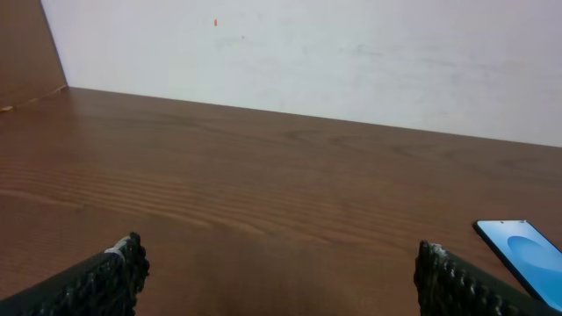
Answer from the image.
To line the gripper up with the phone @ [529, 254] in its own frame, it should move 27.8cm to the right and 16.6cm down.
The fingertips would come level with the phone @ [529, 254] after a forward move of 16.8cm.
